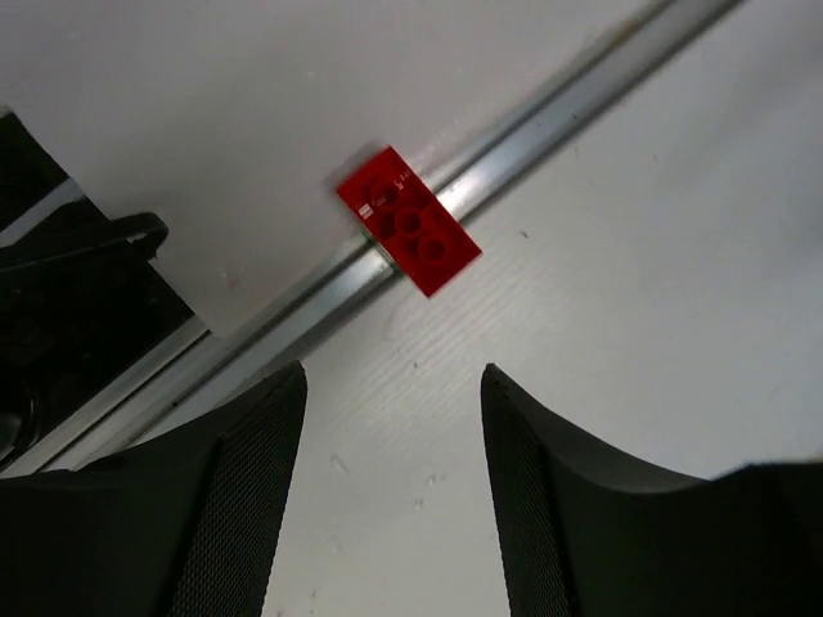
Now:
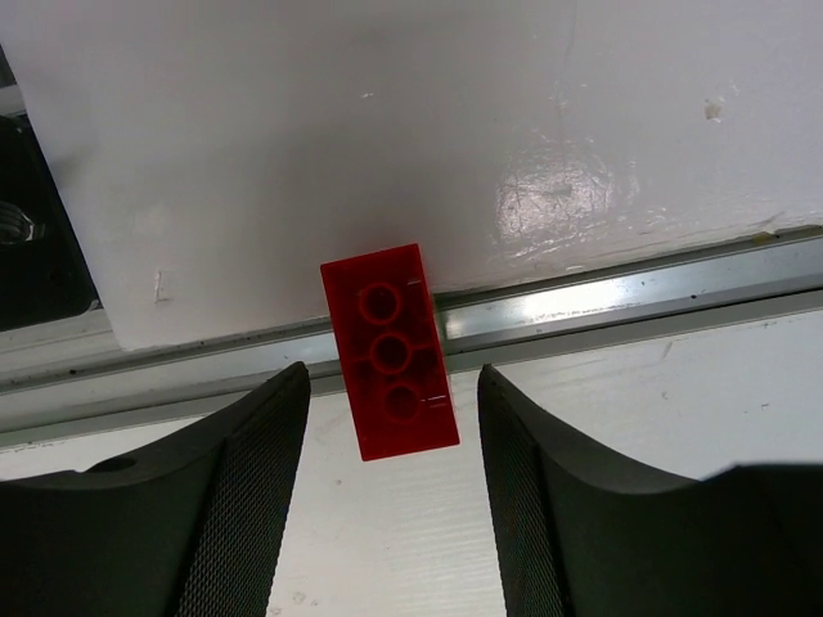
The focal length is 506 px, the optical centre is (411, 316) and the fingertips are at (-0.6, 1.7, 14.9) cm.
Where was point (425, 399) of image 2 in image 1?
[445, 239]
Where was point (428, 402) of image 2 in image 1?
[448, 240]
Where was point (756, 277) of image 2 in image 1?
[603, 83]
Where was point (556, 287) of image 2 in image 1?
[488, 153]
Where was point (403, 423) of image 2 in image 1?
[441, 261]
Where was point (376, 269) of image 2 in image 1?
[375, 172]
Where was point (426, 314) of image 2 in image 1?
[420, 185]
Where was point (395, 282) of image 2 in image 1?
[391, 175]
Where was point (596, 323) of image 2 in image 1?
[525, 164]
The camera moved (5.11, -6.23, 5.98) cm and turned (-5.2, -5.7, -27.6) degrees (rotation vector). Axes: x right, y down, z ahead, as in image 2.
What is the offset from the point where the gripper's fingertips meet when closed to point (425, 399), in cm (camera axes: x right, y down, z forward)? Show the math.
Match in image 1: (445, 239)
Lens distortion: small
With the camera's turn undone = (445, 239) rotated by (5.2, 5.7, 27.6) degrees = (539, 229)
Disparity in y = 229 - 399 = -170 px
Pixels from centre = 229 - 316 = -87 px
Depth = (focal length × move down - pixels from centre × move ahead) / disparity = (506 × (-6.23) - (-87) × 5.98) / (-170) = (-3152.38 - (-520.26)) / (-170) = -2632.12 / (-170) = 15.5 cm
Right of the camera = (x - centre x) × depth / focal length = (425 - 411) × 15.5 / 506 = 0.4 cm
Down from the camera = (y - centre y) × depth / focal length = (399 - 316) × 15.5 / 506 = 2.5 cm
Offset = (right, down, depth) - fingertips = (0.4, 2.5, 15.5) - (-0.6, 1.7, 14.9) = (1.0, 0.8, 0.6) cm
Between the fingers? yes
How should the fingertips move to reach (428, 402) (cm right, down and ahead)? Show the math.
Match in image 1: (448, 240)
Lens distortion: small
With the camera's turn undone = (448, 240) rotated by (5.2, 5.7, 27.6) degrees = (542, 231)
Disparity in y = 231 - 402 = -171 px
Pixels from centre = 231 - 316 = -85 px
Depth = (focal length × move down - pixels from centre × move ahead) / disparity = (506 × (-6.23) - (-85) × 5.98) / (-171) = (-3152.38 - (-508.3)) / (-171) = -2644.08 / (-171) = 15.5 cm
Right of the camera = (x - centre x) × depth / focal length = (428 - 411) × 15.5 / 506 = 0.5 cm
Down from the camera = (y - centre y) × depth / focal length = (402 - 316) × 15.5 / 506 = 2.6 cm
Offset = (right, down, depth) - fingertips = (0.5, 2.6, 15.5) - (-0.6, 1.7, 14.9) = (1.1, 0.9, 0.6) cm
Between the fingers? yes
